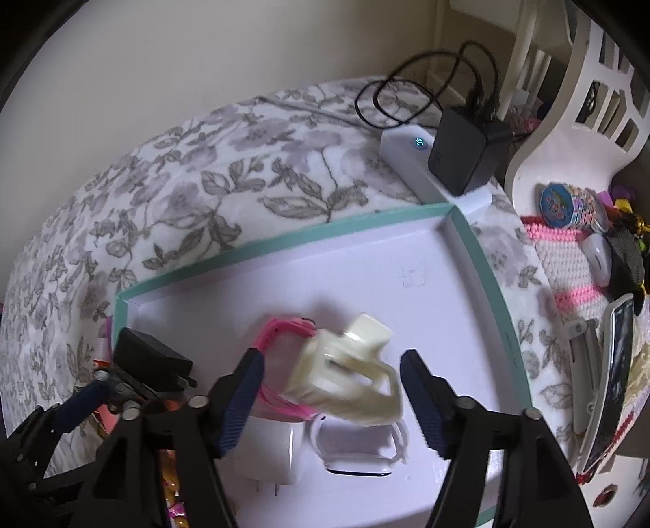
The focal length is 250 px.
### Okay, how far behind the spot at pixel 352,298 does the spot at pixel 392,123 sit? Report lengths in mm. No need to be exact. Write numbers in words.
seventy-six millimetres

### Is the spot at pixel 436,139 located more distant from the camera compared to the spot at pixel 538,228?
no

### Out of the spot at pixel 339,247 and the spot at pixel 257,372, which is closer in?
the spot at pixel 257,372

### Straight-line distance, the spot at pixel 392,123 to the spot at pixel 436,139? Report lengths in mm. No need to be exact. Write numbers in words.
one hundred thirty-four millimetres

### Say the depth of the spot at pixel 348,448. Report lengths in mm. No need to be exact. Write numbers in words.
one hundred thirty-eight millimetres

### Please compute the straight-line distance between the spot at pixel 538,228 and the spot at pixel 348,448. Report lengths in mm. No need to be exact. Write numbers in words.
two hundred seventy-seven millimetres

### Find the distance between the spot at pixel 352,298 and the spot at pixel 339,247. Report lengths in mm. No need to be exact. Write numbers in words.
forty millimetres

